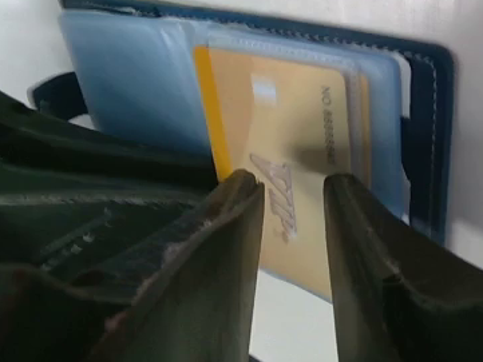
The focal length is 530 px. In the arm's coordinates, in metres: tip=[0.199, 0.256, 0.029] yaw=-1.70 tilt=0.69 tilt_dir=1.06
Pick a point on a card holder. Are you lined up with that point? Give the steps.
Card holder: pixel (428, 126)
Going straight down, the gripper lands at: (318, 160)
Error right in the image ≈ 0.029 m
Error up in the image ≈ 0.023 m
Image right, in the arm's axes = (cos(yaw), sin(yaw)) = (cos(-1.70), sin(-1.70)) = (-0.129, -0.992)
Image up, in the arm's axes = (-sin(yaw), cos(yaw)) = (0.992, -0.129)
Move = error right × image right + error up × image up = 0.029 × (-0.129, -0.992) + 0.023 × (0.992, -0.129) = (0.019, -0.032) m
New position = tip + move = (0.199, 0.256) + (0.019, -0.032) = (0.218, 0.224) m
Length of the move = √(0.019² + (-0.032)²) = 0.037 m
Lined up (within 0.02 m)? 0.037 ≥ 0.02, so no
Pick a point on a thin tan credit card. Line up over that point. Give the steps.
Thin tan credit card: pixel (276, 111)
Going straight down, the gripper lands at: (318, 160)
Error right in the image ≈ -0.016 m
Error up in the image ≈ 0.011 m
Image right, in the arm's axes = (cos(yaw), sin(yaw)) = (cos(-1.70), sin(-1.70)) = (-0.129, -0.992)
Image up, in the arm's axes = (-sin(yaw), cos(yaw)) = (0.992, -0.129)
Move = error right × image right + error up × image up = -0.016 × (-0.129, -0.992) + 0.011 × (0.992, -0.129) = (0.013, 0.014) m
New position = tip + move = (0.199, 0.256) + (0.013, 0.014) = (0.212, 0.270) m
Length of the move = √(0.013² + 0.014²) = 0.019 m
Lined up already (within 0.02 m)? 0.019 < 0.02, so yes
